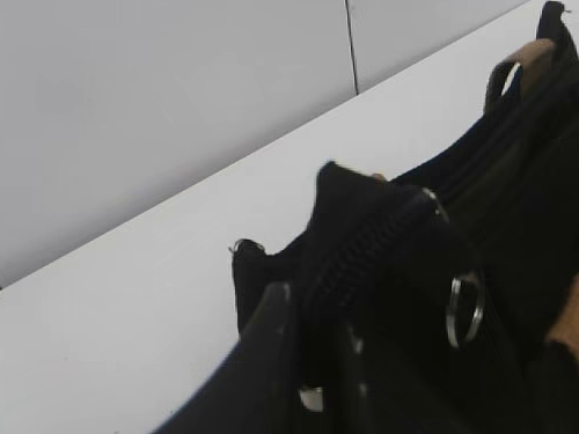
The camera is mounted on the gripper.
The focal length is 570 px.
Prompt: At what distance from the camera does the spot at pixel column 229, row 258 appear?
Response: 43.3 centimetres

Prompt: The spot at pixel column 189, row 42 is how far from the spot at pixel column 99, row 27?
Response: 7.3 centimetres

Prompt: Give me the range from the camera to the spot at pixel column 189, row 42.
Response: 45.4 centimetres

